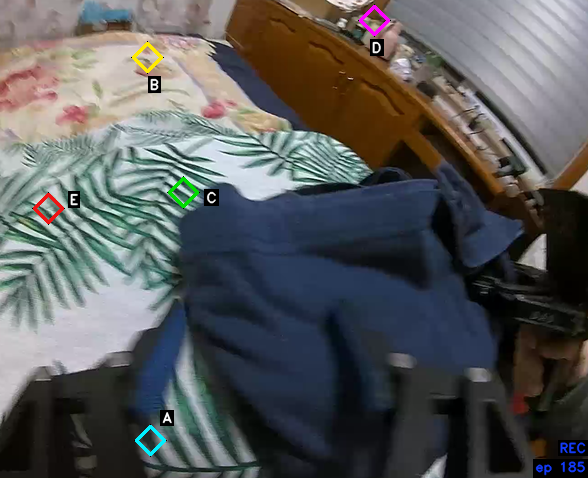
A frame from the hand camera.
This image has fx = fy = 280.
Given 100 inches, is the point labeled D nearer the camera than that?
Yes
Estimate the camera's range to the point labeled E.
3.8 inches
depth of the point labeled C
5.8 inches
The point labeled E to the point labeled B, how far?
35.8 inches
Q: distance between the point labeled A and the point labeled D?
74.0 inches
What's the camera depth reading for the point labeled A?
3.0 inches
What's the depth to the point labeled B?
27.4 inches
